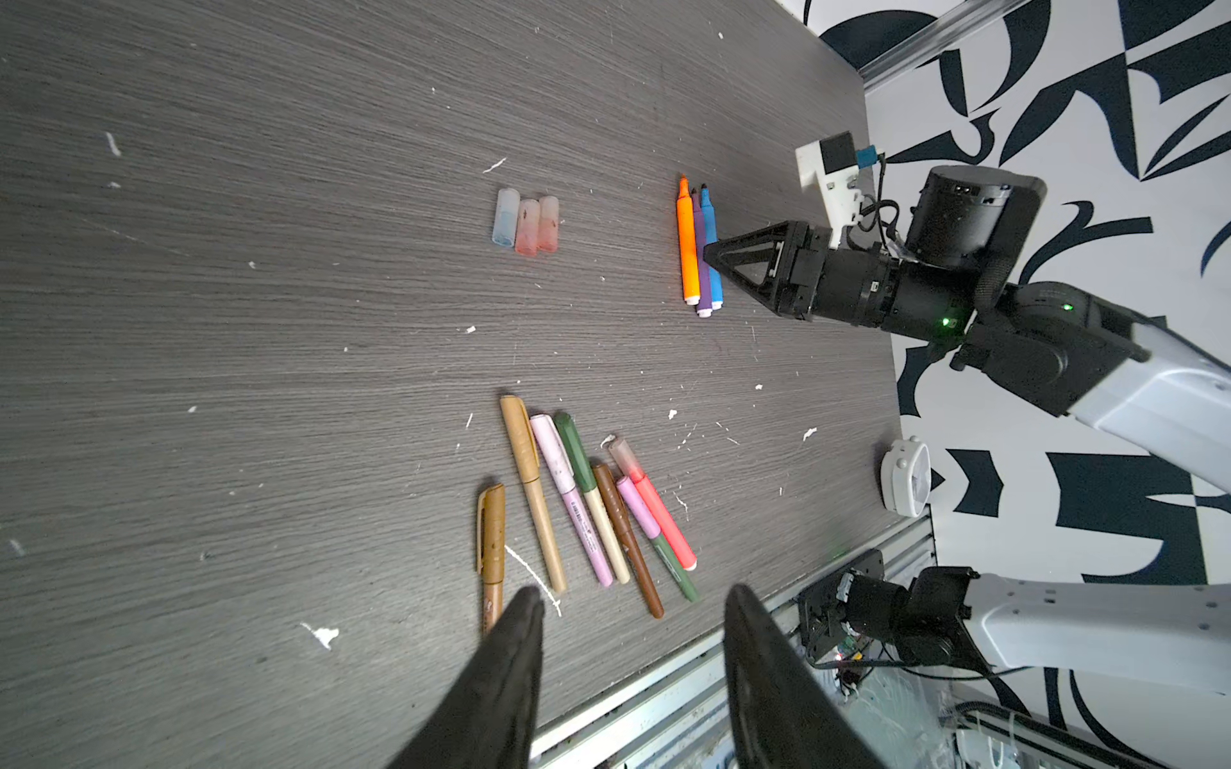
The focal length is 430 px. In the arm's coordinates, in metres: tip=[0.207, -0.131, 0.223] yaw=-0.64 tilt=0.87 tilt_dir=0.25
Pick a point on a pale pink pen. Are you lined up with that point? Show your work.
Pale pink pen: at (540, 423)
Going straight down, the gripper lands at: (414, 509)
Gap right in the image: about 0.076 m
Gap up in the image: about 0.050 m
Image right, in the arm's axes = (cos(yaw), sin(yaw)) = (cos(-0.64), sin(-0.64)) = (0.802, -0.597)
Image up, in the arm's axes = (-sin(yaw), cos(yaw)) = (0.597, 0.802)
Move = gap right * image right + gap up * image up = 0.076 * (0.802, -0.597) + 0.050 * (0.597, 0.802) = (0.091, -0.005) m
Target = tip + move = (0.207, -0.131) + (0.091, -0.005) = (0.298, -0.136) m
Length of the move = sqrt(0.091^2 + (-0.005)^2) = 0.091 m
Lined up (within 0.02 m)? 0.091 >= 0.02, so no
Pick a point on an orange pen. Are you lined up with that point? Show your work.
Orange pen: at (686, 198)
Going straight down, the gripper lands at: (414, 509)
Gap right in the image: about 0.222 m
Gap up in the image: about 0.259 m
Image right, in the arm's axes = (cos(yaw), sin(yaw)) = (cos(-0.64), sin(-0.64)) = (0.802, -0.597)
Image up, in the arm's axes = (-sin(yaw), cos(yaw)) = (0.597, 0.802)
Move = gap right * image right + gap up * image up = 0.222 * (0.802, -0.597) + 0.259 * (0.597, 0.802) = (0.333, 0.075) m
Target = tip + move = (0.207, -0.131) + (0.333, 0.075) = (0.540, -0.056) m
Length of the move = sqrt(0.333^2 + 0.075^2) = 0.341 m
Lined up (within 0.02 m)? 0.341 >= 0.02, so no
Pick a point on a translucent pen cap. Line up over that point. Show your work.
Translucent pen cap: at (622, 452)
Going straight down, the gripper lands at: (414, 509)
Gap right in the image: about 0.151 m
Gap up in the image: about 0.030 m
Image right, in the arm's axes = (cos(yaw), sin(yaw)) = (cos(-0.64), sin(-0.64)) = (0.802, -0.597)
Image up, in the arm's axes = (-sin(yaw), cos(yaw)) = (0.597, 0.802)
Move = gap right * image right + gap up * image up = 0.151 * (0.802, -0.597) + 0.030 * (0.597, 0.802) = (0.139, -0.066) m
Target = tip + move = (0.207, -0.131) + (0.139, -0.066) = (0.346, -0.197) m
Length of the move = sqrt(0.139^2 + (-0.066)^2) = 0.154 m
Already lined up (within 0.02 m)? 0.154 >= 0.02, so no
